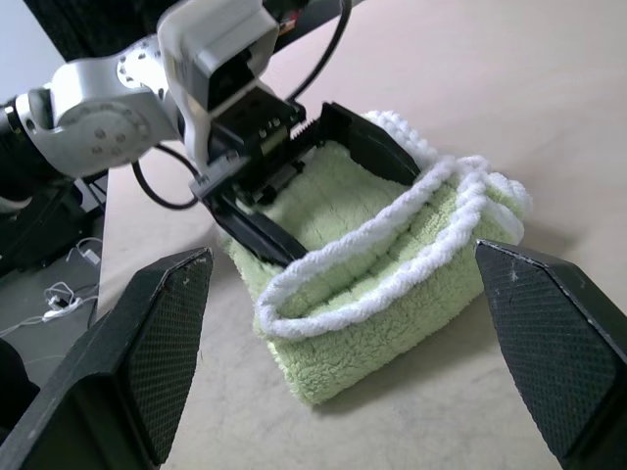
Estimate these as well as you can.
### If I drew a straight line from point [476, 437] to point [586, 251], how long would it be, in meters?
0.088

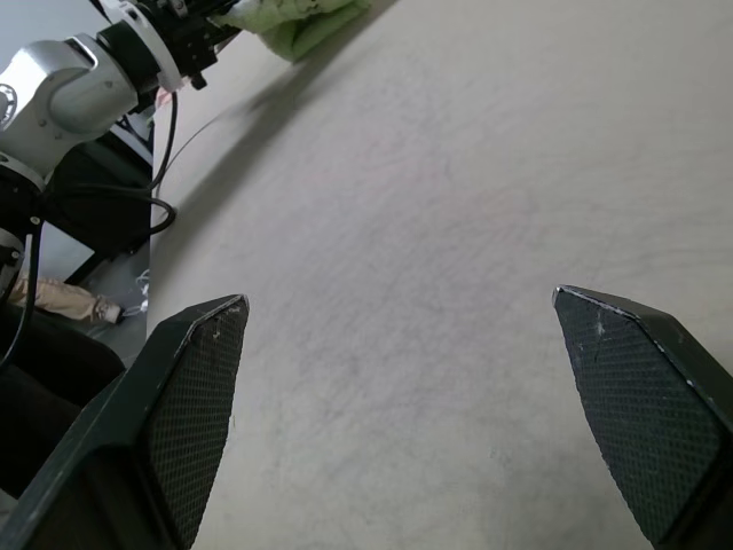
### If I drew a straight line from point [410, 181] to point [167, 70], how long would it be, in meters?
0.226

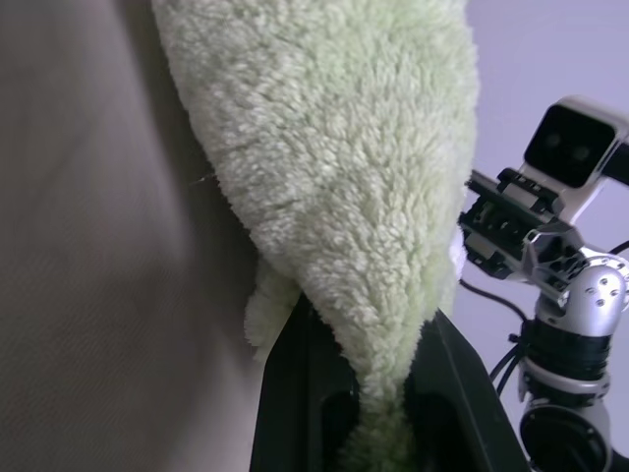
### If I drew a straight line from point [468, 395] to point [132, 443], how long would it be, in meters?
0.072

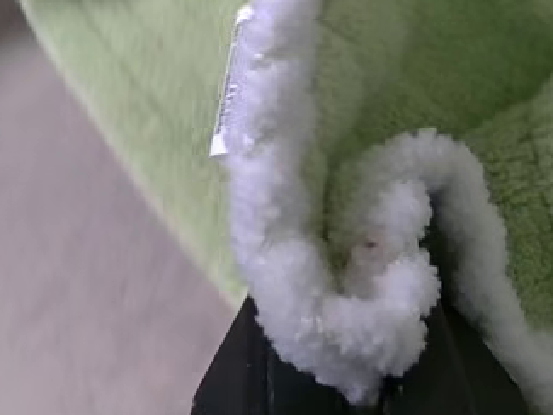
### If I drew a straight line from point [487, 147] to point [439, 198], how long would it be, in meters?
0.023

